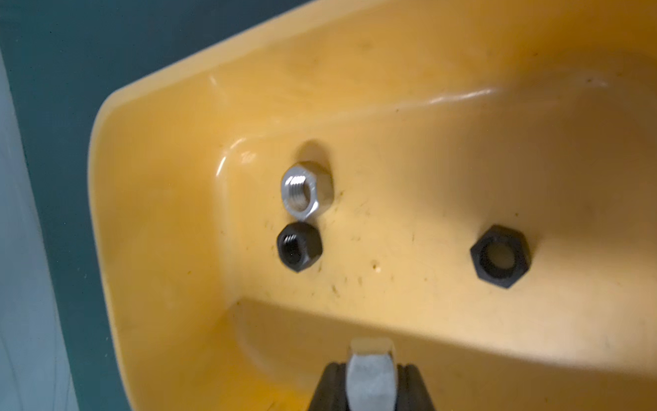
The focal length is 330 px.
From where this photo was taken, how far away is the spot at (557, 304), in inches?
The camera is 4.2 in from the spot at (557, 304).
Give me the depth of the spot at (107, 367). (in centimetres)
I'd estimate 39.7 cm.
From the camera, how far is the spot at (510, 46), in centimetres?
About 9.2 cm.
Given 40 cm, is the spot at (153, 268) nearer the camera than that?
yes
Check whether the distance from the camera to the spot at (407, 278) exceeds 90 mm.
yes
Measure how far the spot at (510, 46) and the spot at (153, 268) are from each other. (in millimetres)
Just about 190 mm.
